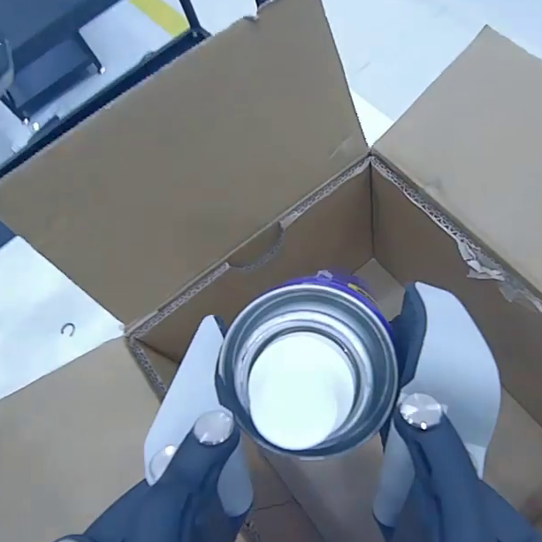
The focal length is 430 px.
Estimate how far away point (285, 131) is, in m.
0.286
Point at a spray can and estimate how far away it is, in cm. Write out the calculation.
Pixel: (309, 363)
Opposite edges: (265, 294), (354, 448)
Apparent span = sqrt((354 - 265)**2 + (448 - 294)**2) = 178 px
Actual span ~ 4.1 cm
Depth = focal length * actual span / apparent span = 430 * 4.1 / 178 = 9.9 cm
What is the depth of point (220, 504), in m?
0.082
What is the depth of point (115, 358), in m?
0.289
